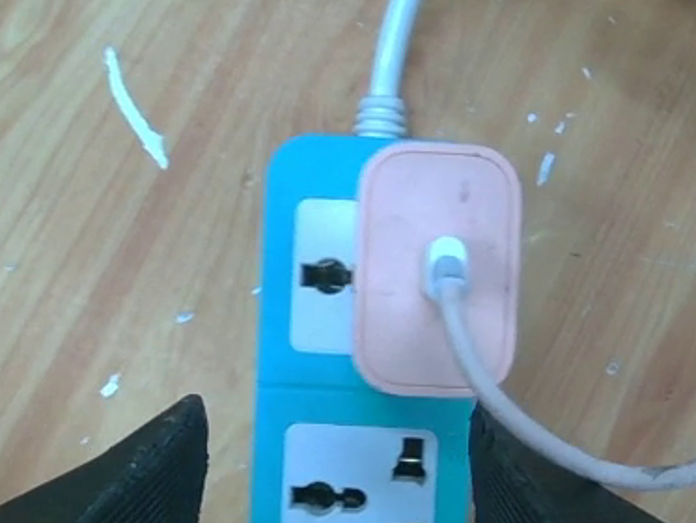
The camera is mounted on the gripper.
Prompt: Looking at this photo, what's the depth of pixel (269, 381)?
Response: 177 mm.

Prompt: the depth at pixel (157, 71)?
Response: 211 mm.

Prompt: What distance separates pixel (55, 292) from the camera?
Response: 210 mm.

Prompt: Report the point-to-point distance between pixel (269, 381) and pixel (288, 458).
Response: 18 mm.

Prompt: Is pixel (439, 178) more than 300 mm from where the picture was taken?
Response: No.

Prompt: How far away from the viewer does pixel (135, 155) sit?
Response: 210 mm.

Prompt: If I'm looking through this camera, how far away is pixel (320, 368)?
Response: 177 mm.

